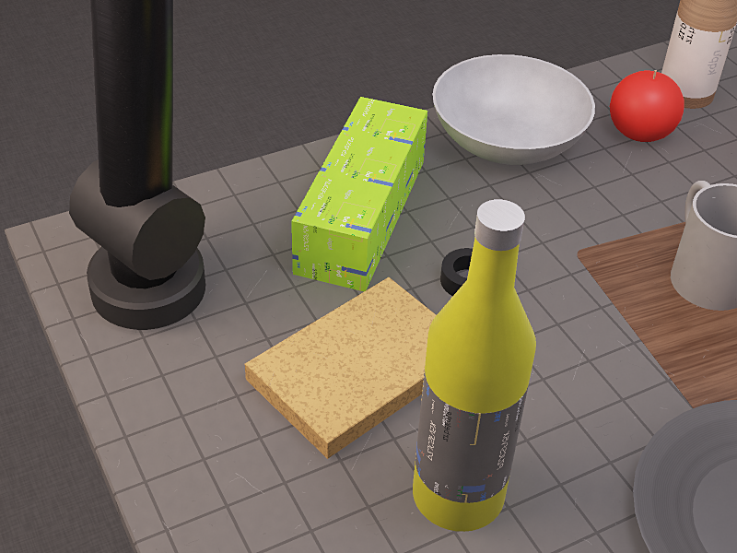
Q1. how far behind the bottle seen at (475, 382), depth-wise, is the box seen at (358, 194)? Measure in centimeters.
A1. 31.0

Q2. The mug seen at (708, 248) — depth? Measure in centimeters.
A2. 101.2

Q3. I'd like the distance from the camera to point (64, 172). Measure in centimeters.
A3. 222.3

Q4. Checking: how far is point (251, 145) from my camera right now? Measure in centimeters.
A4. 230.8

